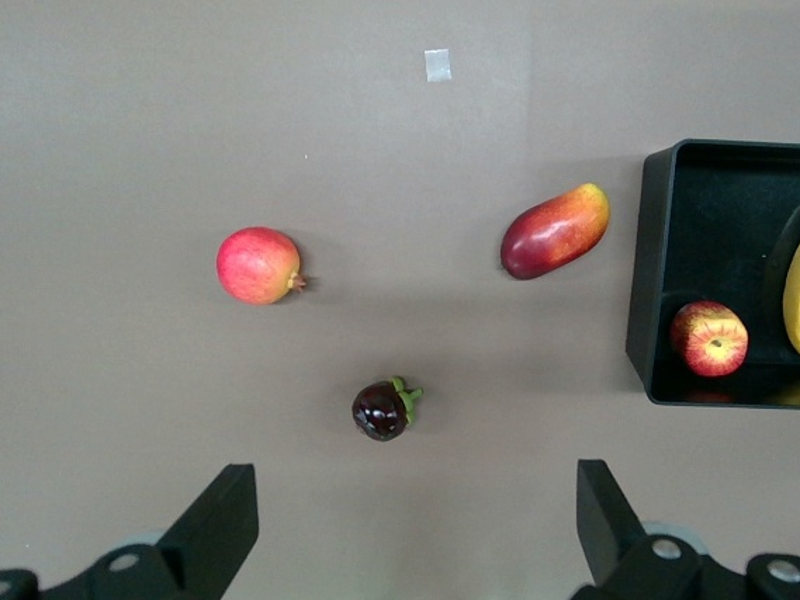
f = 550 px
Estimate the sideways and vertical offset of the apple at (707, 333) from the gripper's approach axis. right: 10.1in; down: 1.3in
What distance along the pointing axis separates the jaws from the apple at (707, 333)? 14.2in
